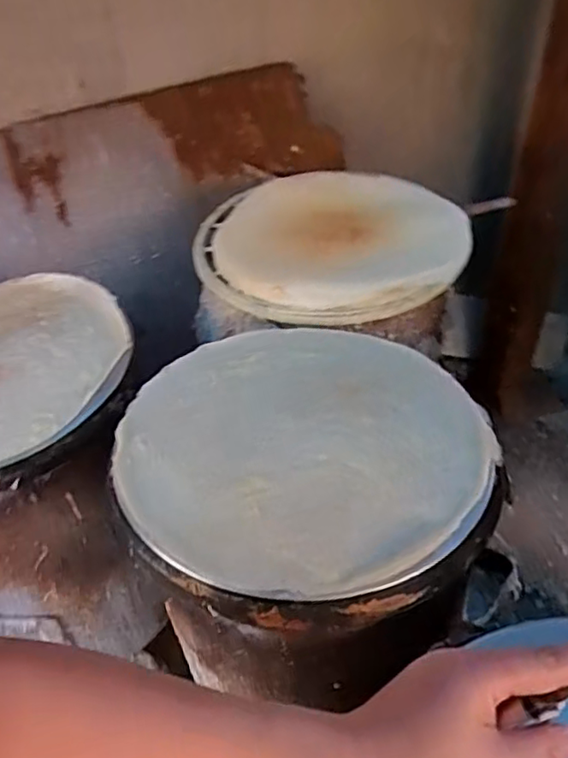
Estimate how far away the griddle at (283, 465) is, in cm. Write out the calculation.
Edge pixels: (112, 463), (503, 463)
True span ≈ 39.8 cm
Span in pixels = 503 − 112 = 391 px
Focal length ≈ 610 px
Depth = focal length × true span / span in pixels = 610 × 39.8 / 391 = 62.1 cm
